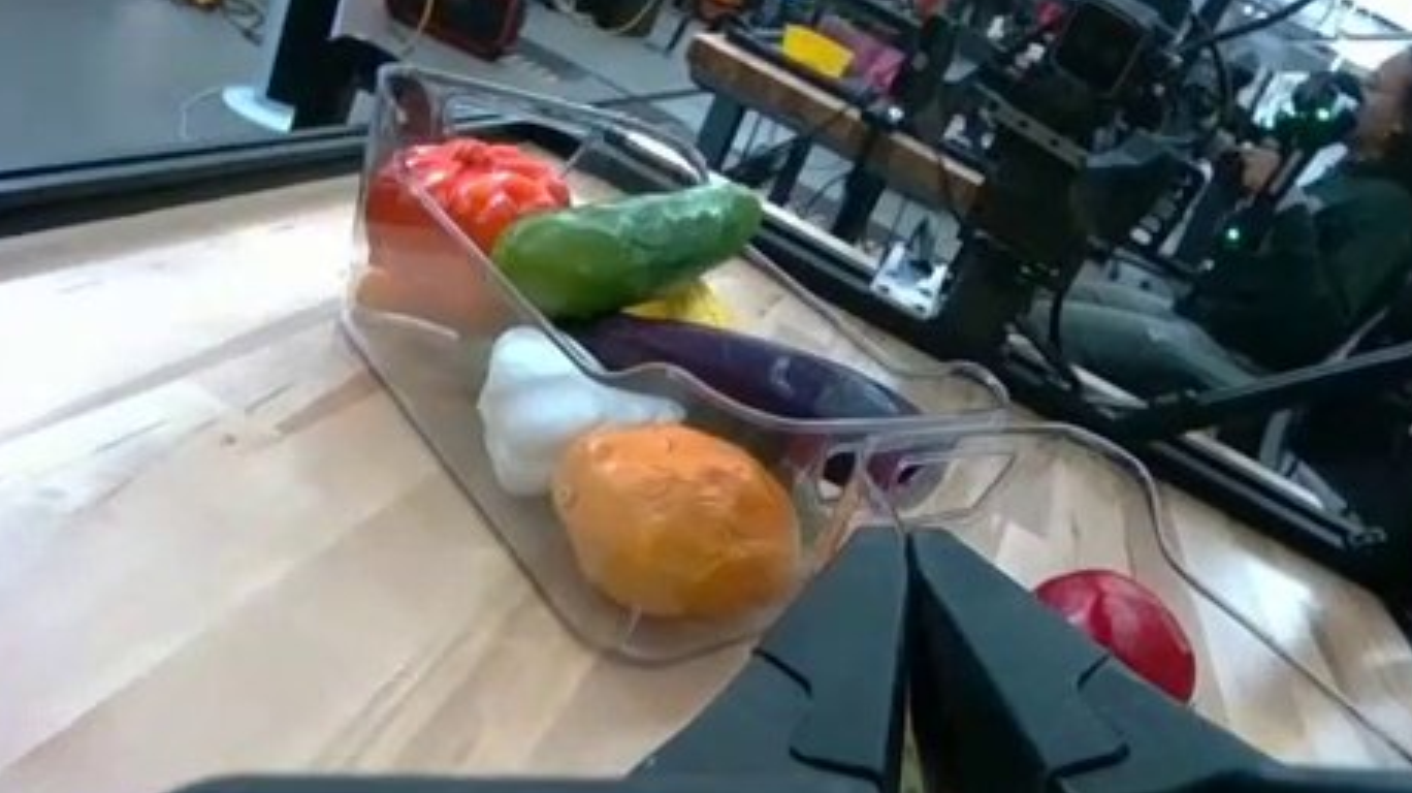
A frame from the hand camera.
Input: check: width of the orange oval toy fruit near (673, 506) < 4 centimetres? True or false?
Output: false
Input: Depth estimate for the orange oval toy fruit near (673, 506), please. No need to be exact. Write numbers in words.
Output: thirty-two centimetres
